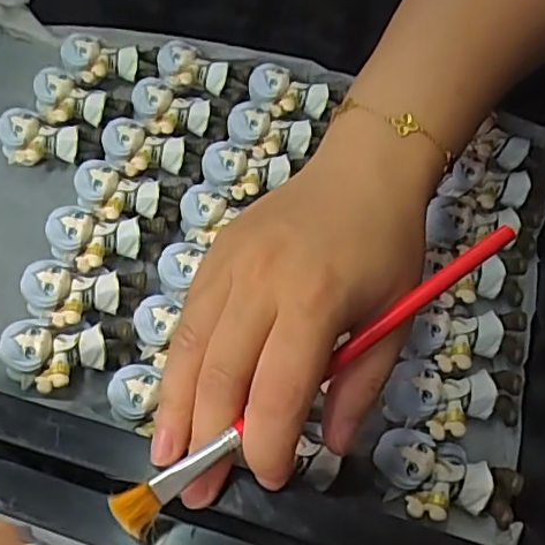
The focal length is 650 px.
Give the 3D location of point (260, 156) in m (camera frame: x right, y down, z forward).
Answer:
(-0.007, -0.069, 0.388)

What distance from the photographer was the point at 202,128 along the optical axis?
0.407m

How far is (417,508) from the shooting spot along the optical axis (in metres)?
0.283

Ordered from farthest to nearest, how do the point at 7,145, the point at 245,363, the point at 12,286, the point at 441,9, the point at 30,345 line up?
the point at 7,145
the point at 12,286
the point at 30,345
the point at 441,9
the point at 245,363

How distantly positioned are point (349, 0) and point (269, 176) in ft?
0.491

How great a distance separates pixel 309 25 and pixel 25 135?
0.196 metres

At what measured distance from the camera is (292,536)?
21.2cm

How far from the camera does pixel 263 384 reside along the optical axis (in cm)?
19.6

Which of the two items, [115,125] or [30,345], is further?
[115,125]

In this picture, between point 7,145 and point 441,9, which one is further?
point 7,145

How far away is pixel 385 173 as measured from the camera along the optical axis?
243mm

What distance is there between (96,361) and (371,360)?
0.515 feet

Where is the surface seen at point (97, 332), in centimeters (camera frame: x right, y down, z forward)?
(-8.6, 2.9, 31.8)

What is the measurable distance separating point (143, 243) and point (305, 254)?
0.561ft

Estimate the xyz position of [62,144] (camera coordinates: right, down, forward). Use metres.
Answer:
(-0.125, -0.076, 0.385)

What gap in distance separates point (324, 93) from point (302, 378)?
260mm

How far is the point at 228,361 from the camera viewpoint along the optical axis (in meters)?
0.205

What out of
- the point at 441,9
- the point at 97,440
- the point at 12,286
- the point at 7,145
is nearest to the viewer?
the point at 97,440

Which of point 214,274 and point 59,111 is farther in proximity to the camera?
point 59,111

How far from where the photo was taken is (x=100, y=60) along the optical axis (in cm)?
41.0

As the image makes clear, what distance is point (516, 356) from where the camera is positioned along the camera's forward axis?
332 millimetres

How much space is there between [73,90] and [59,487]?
0.262m

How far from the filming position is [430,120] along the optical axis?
248 mm
